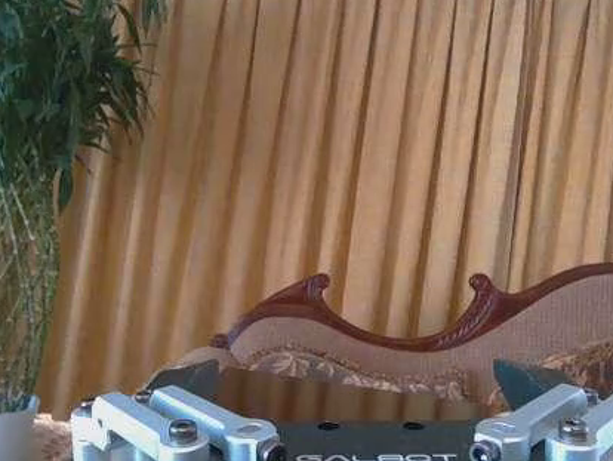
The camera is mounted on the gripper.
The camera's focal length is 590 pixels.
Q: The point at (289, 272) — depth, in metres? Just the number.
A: 2.538
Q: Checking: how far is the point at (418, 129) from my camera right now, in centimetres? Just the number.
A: 256.3
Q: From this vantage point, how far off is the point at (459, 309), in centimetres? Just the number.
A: 246.9
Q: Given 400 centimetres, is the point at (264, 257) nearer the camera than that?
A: Yes
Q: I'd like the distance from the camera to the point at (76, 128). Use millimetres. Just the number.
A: 1845
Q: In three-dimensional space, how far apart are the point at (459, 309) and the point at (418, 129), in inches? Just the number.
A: 31.6
